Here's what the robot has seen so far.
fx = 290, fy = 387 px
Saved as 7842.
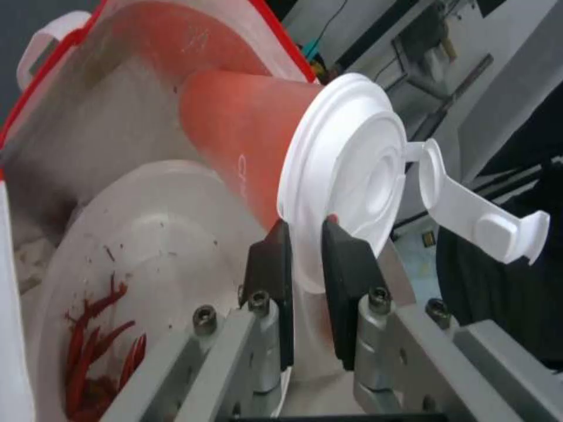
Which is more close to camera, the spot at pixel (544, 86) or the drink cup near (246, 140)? The nearer one is the drink cup near (246, 140).
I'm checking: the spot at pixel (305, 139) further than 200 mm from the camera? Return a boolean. False
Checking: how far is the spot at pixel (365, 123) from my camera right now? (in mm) It's 130 mm away.
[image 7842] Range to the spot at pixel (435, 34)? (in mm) Roughly 1472 mm.
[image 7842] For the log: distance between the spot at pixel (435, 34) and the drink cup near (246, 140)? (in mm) Straight line: 1673 mm.
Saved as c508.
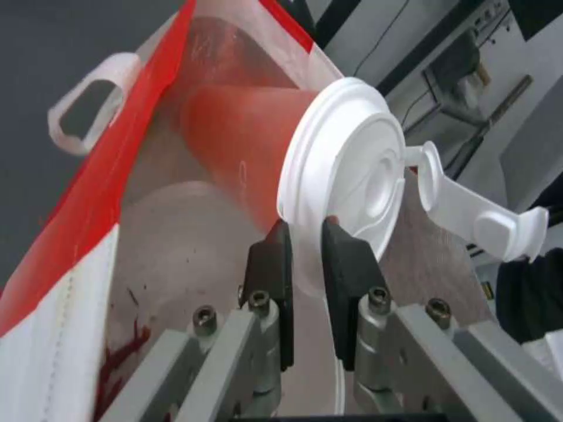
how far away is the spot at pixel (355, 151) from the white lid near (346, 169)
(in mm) ~8 mm
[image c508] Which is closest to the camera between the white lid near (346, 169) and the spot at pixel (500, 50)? The white lid near (346, 169).
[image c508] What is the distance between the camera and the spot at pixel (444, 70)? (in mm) 1446 mm.
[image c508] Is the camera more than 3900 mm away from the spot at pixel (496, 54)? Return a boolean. False
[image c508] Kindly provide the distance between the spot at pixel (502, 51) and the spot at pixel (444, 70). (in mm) Just about 781 mm.
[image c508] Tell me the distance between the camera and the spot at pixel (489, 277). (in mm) Roughly 728 mm.
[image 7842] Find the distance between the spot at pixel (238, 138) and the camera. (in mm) The spot at pixel (238, 138) sits about 181 mm away.
